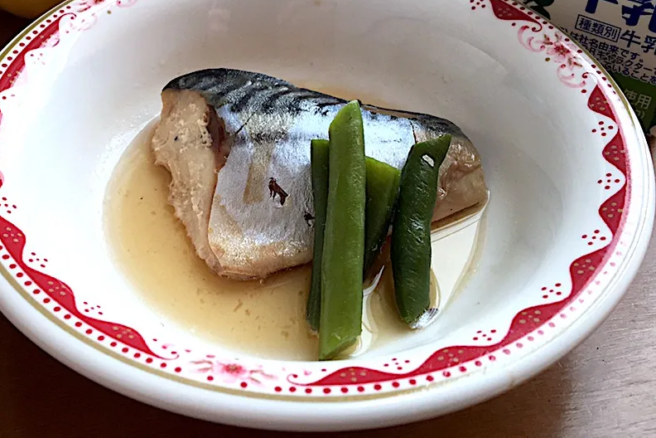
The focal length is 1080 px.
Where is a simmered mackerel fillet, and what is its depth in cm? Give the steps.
Location: (272, 163)
Endpoints: (157, 163), (480, 161)
Size in pixels = sqrt((480 - 157)**2 + (163 - 161)**2) = 323 px
Actual size ~ 9.3 cm
Depth = focal length * actual size / size in pixels = 1080 * 9.3 / 323 = 31.1 cm
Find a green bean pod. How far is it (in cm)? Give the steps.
Location: (343, 236)
Endpoints: (338, 352), (353, 101)
Size in pixels = sqrt((353 - 338)**2 + (352 - 101)**2) = 251 px
Actual size ~ 6.6 cm
Depth = focal length * actual size / size in pixels = 1080 * 6.6 / 251 = 28.4 cm
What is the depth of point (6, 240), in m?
0.265
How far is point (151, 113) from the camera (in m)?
0.342
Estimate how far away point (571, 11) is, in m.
0.322
